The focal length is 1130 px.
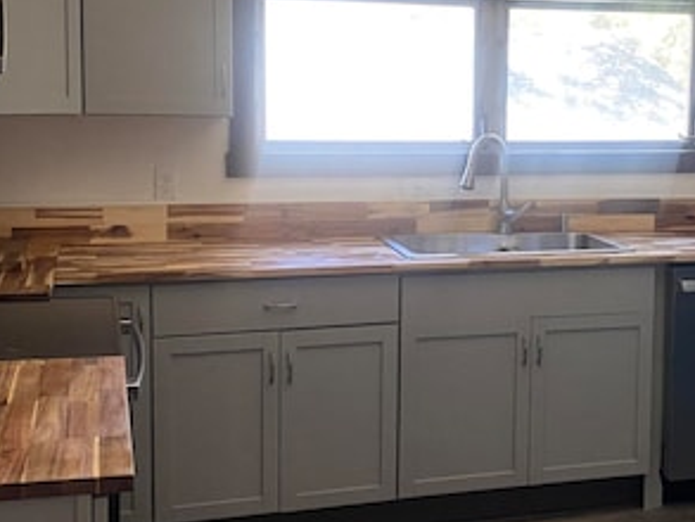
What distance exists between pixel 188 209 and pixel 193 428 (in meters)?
0.83

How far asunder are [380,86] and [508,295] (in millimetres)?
984

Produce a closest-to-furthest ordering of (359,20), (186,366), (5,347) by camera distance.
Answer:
1. (5,347)
2. (186,366)
3. (359,20)

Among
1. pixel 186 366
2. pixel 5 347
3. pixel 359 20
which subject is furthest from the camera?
pixel 359 20

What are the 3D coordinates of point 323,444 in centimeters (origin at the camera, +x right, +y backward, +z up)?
(-7, -359, -57)

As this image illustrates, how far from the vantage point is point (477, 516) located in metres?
3.78

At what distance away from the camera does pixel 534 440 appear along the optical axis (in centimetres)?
374

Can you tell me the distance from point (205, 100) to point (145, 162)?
15.6 inches

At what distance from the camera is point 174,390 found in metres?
3.47

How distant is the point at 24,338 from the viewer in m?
2.74

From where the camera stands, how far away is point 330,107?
4107 millimetres

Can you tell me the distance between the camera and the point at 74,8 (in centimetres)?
351

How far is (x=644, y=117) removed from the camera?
4.37 m

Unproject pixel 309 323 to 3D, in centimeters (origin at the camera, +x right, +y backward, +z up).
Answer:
(-11, -352, -19)

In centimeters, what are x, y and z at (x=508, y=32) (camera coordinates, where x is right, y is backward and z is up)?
(60, -419, 86)

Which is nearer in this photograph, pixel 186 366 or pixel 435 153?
pixel 186 366

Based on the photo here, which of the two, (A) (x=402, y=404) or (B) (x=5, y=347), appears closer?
(B) (x=5, y=347)

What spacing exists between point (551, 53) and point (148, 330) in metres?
1.87

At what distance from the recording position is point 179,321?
11.3 ft

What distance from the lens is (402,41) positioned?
4132 millimetres

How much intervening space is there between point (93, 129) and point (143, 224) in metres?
0.35

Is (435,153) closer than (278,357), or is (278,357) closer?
(278,357)

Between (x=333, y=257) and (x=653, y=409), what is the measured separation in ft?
4.01
